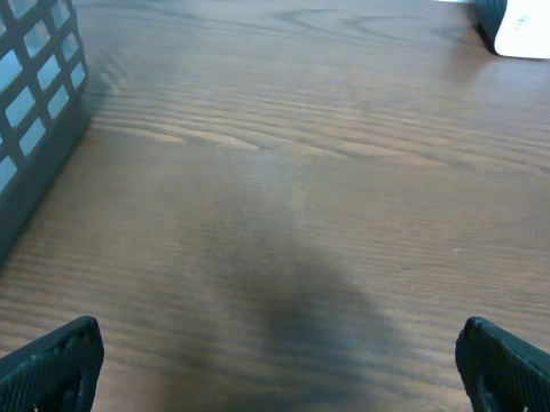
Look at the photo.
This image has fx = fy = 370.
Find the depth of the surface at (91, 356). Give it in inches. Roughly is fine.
4 in.
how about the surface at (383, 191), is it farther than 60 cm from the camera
Nope.
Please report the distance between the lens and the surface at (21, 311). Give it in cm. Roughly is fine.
21 cm.
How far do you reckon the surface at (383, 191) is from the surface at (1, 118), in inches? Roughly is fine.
10 in.
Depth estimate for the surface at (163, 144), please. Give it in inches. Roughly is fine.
12 in.
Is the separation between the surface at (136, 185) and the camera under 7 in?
Nope.
